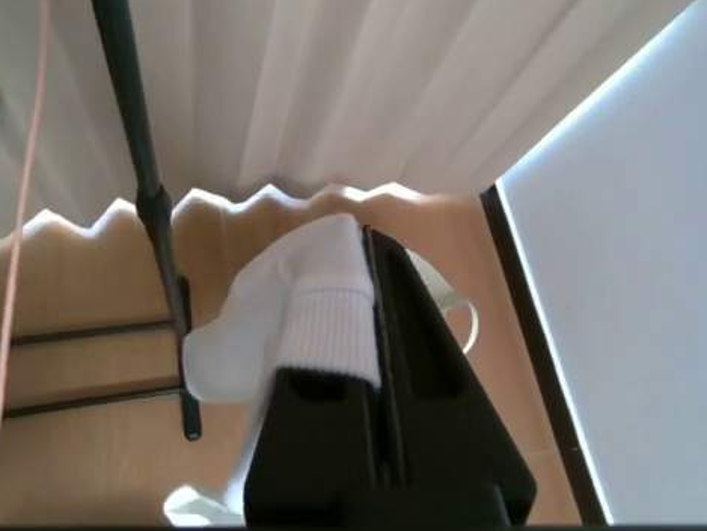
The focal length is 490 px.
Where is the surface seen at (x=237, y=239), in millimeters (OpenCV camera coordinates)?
(-325, -73, 1339)

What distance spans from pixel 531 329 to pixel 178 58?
115.6 cm

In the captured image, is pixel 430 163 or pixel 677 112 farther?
pixel 430 163

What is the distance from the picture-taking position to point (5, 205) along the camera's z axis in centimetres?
103.5

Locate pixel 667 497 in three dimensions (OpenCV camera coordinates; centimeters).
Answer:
(68.1, 50.5, 109.7)

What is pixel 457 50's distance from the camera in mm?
954

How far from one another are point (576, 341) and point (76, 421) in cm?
124.1

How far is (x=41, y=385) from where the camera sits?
1068 mm

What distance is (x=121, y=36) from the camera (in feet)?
0.915

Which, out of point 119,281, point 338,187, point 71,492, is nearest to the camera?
point 71,492

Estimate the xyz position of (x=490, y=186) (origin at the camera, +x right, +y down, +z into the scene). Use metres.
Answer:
(0.422, -0.246, 1.549)

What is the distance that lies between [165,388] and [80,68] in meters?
0.722

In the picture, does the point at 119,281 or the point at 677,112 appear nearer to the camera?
the point at 677,112

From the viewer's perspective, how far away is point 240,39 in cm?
81.8

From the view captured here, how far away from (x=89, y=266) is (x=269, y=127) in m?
0.587

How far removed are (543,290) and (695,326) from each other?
1.359ft

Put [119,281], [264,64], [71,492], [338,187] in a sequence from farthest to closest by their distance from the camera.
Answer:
[338,187] > [119,281] > [71,492] > [264,64]

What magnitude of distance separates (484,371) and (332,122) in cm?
81.1

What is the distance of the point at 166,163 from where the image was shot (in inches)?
42.89

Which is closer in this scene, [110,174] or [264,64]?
[264,64]

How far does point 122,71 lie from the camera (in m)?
0.300

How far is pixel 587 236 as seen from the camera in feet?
4.028

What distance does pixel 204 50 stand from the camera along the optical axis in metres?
0.844
